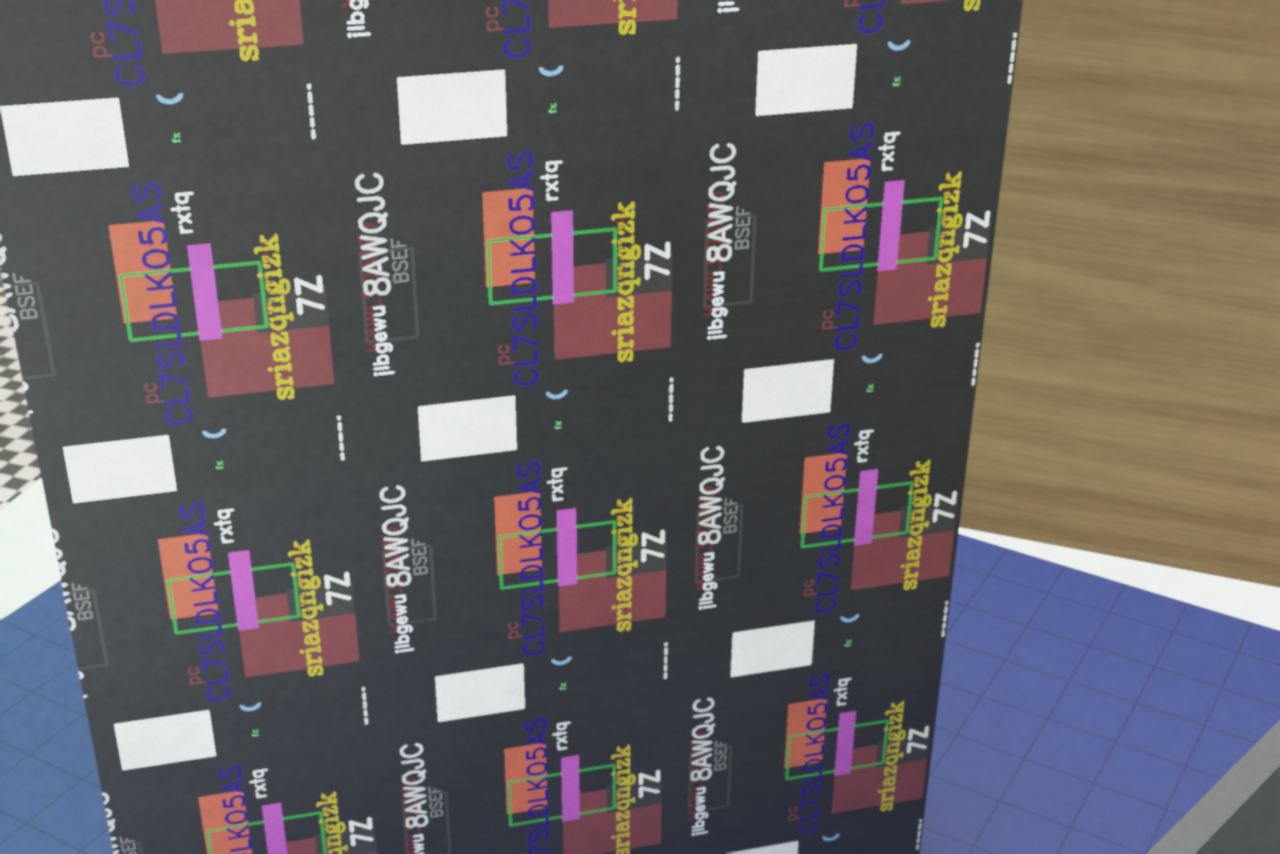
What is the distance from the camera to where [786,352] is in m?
0.373

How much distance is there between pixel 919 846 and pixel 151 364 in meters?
0.241

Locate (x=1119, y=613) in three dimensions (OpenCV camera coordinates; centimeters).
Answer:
(16.2, 6.3, 58.8)

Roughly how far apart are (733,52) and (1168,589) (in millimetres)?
339

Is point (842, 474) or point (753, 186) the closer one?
point (753, 186)

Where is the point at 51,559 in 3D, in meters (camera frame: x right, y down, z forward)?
(-0.207, 0.047, 0.612)

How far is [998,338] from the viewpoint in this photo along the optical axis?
880 millimetres

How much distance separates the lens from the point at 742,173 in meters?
0.349

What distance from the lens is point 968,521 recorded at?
3.074 feet

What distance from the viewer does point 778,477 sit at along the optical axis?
1.274 feet

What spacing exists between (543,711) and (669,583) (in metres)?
0.043

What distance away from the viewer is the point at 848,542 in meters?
0.402

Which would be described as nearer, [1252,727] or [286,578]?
[286,578]

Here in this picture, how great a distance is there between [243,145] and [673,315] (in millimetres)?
94

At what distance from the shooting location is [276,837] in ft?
1.325

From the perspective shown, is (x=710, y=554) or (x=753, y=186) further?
(x=710, y=554)

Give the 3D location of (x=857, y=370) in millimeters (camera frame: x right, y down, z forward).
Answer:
(47, -12, 379)

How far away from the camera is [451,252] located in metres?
0.342

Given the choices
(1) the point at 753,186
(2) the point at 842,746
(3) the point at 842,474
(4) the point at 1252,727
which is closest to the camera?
(1) the point at 753,186

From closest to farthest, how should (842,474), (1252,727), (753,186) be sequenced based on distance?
(753,186) < (842,474) < (1252,727)

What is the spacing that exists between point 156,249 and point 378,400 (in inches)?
2.13

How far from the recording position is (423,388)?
0.355m

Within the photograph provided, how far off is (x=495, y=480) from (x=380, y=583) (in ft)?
0.112
